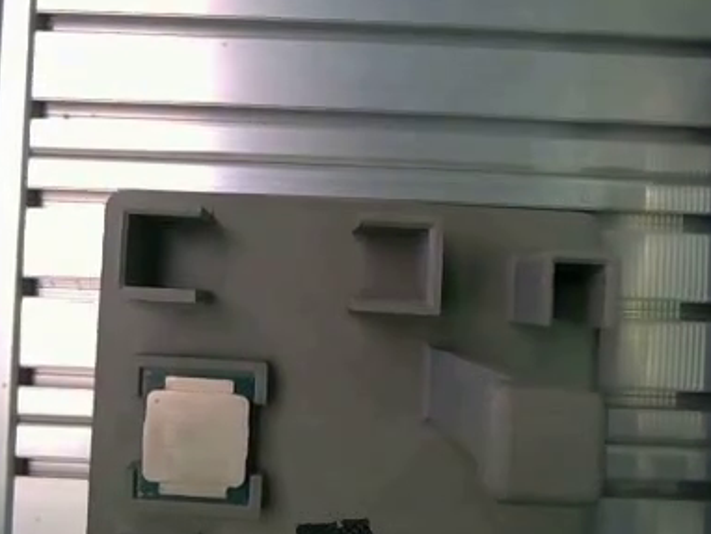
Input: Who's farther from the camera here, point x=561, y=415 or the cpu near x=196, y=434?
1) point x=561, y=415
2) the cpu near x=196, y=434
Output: 2
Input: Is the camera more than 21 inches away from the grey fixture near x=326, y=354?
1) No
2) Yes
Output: 1
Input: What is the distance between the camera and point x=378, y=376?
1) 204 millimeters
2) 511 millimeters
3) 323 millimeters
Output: 3
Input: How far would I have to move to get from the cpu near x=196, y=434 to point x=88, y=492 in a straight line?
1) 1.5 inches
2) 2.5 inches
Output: 2
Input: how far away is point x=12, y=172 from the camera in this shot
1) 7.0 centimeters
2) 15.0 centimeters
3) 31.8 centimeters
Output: 3
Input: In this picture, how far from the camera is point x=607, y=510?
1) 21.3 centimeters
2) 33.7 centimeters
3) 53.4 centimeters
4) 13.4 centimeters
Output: 2
